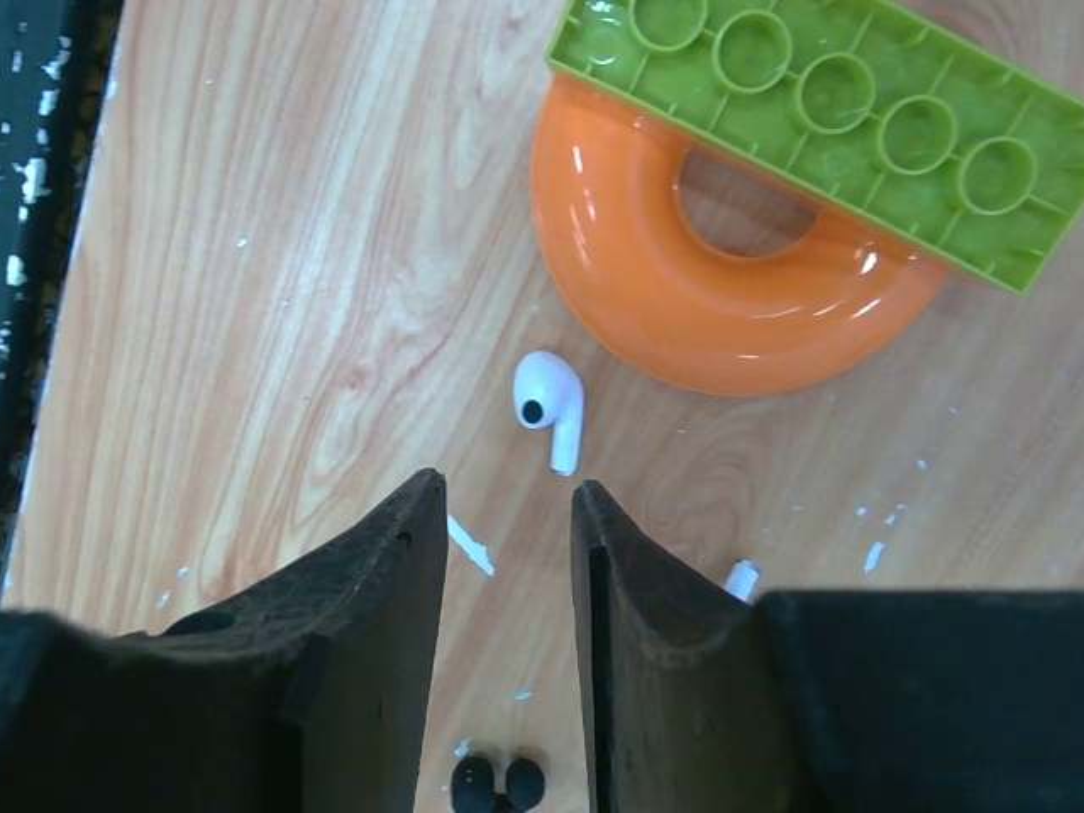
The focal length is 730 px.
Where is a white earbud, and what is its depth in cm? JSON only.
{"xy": [549, 403], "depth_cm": 17.2}
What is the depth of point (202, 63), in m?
0.159
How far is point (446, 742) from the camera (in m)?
0.209
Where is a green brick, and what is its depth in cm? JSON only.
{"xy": [840, 127], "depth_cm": 12.5}
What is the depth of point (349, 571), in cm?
9.5
